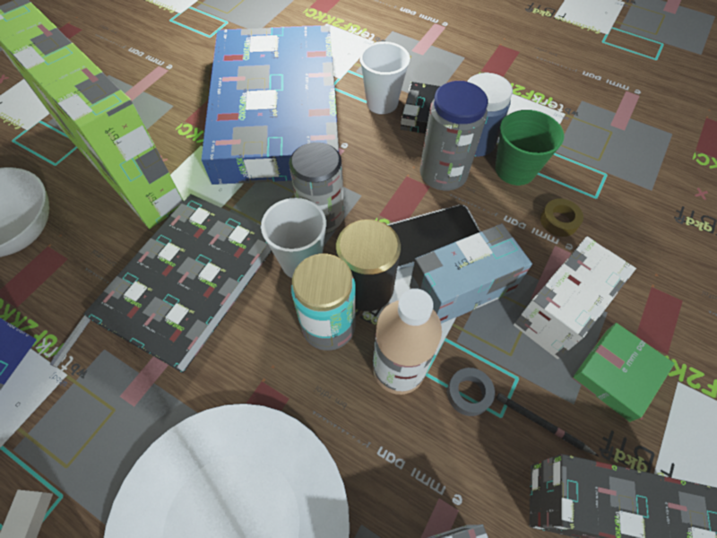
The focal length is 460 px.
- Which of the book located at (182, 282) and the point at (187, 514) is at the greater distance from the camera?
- Farther: the book located at (182, 282)
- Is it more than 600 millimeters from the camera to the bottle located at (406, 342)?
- No
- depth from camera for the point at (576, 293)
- Around 538 millimeters.
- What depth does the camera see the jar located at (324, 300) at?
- Around 473 millimeters.
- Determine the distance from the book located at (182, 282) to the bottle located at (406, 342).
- Best guess: 327 millimeters.
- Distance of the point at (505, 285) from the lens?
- Estimated at 583 millimeters.
